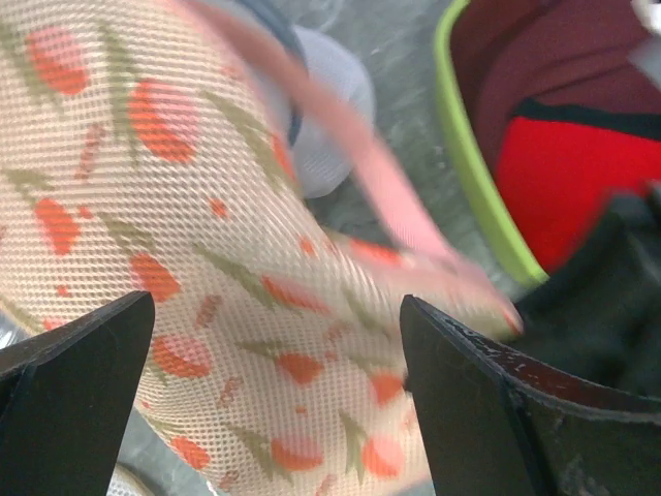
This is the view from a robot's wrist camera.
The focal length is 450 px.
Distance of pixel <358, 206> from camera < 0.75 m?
Yes
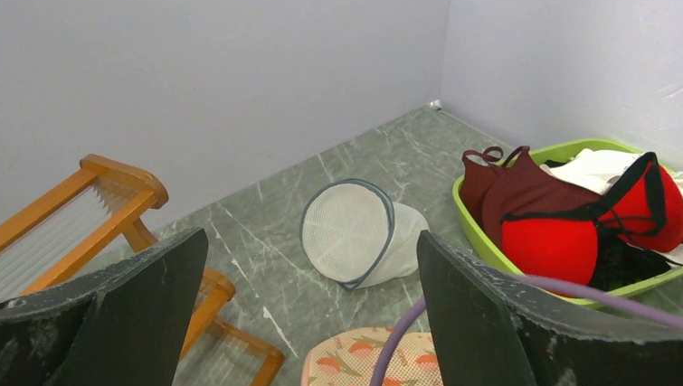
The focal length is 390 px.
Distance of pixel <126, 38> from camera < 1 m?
Yes
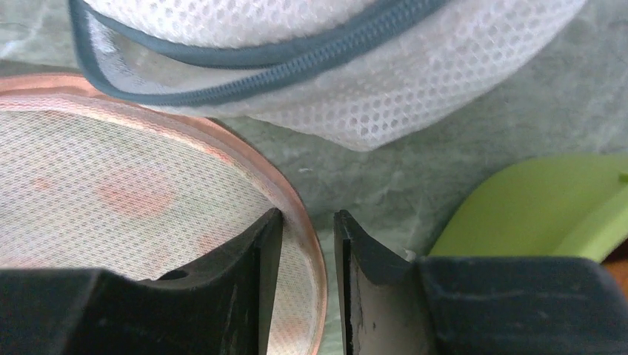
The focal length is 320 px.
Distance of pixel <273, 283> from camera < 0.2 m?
Yes
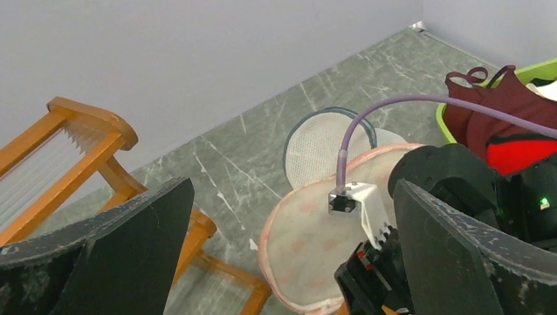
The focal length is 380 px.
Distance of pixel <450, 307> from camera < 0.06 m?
No
